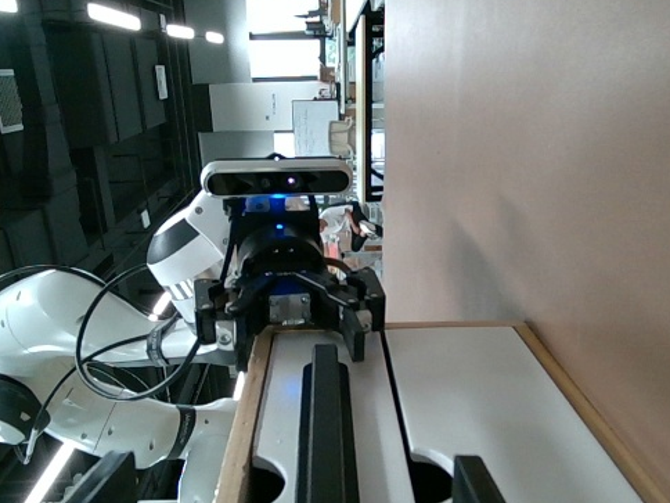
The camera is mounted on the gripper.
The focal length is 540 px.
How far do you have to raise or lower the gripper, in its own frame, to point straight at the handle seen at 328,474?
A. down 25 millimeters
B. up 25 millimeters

A. down 25 millimeters

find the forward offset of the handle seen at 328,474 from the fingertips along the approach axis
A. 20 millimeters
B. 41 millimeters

B. 41 millimeters

